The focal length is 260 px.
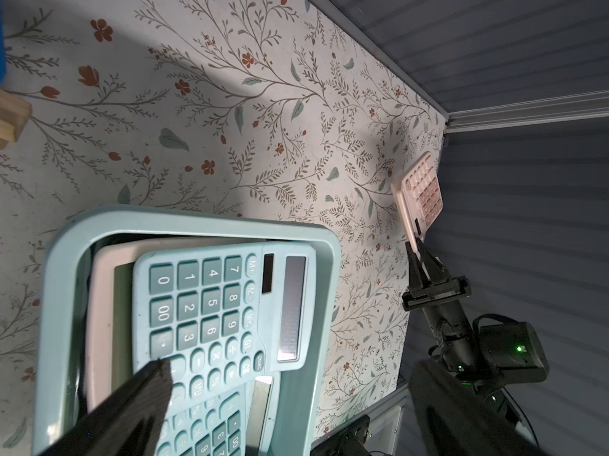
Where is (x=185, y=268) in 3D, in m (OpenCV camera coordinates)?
(-0.082, 0.026, 0.169)

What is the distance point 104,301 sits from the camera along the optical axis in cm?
14.1

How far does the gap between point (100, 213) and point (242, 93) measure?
0.236 meters

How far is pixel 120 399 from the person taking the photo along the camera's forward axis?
0.070 metres

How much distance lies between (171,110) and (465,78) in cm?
58.0

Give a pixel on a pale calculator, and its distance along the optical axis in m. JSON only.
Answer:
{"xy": [107, 300], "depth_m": 0.143}

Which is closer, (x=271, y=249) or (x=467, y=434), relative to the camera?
(x=467, y=434)

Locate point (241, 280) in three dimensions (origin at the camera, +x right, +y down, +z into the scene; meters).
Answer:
(-0.051, 0.039, 0.201)

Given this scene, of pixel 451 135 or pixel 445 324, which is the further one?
pixel 451 135

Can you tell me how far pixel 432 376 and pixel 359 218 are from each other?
42.2cm

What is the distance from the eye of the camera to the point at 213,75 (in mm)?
279

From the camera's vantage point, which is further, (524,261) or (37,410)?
(524,261)

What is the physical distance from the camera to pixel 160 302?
6.40 inches

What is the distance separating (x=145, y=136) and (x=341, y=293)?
15.71 inches

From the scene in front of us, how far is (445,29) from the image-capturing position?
42.7 centimetres

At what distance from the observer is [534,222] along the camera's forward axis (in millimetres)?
611

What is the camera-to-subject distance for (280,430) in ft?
0.945

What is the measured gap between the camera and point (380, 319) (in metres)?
0.612
